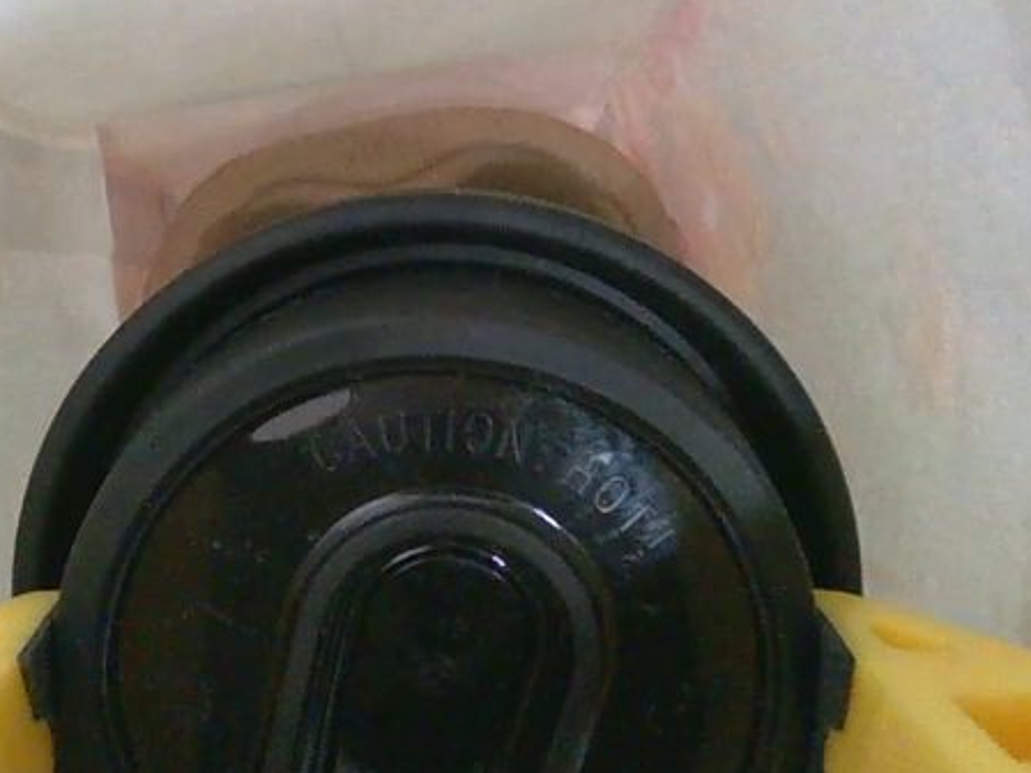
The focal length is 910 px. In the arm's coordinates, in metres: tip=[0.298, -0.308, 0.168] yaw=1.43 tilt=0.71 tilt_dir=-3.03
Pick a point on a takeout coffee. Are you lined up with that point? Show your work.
Takeout coffee: pixel (443, 562)
Spot straight below the gripper: (435, 641)
Error right in the picture ≈ 0.004 m
Error up in the picture ≈ 0.009 m
Picture right, in the arm's axes = (cos(yaw), sin(yaw)) = (cos(1.43), sin(1.43)) = (0.140, 0.990)
Picture up, in the arm's axes = (-sin(yaw), cos(yaw)) = (-0.990, 0.140)
Move = error right * picture right + error up * picture up = 0.004 * (0.140, 0.990) + 0.009 * (-0.990, 0.140) = (-0.008, 0.005) m
Goal = tip + move = (0.298, -0.308) + (-0.008, 0.005) = (0.290, -0.303) m
Distance to move = sqrt((-0.008)^2 + 0.005^2) = 0.009 m
Lined up (within 0.02 m)? 0.009 < 0.02, so yes
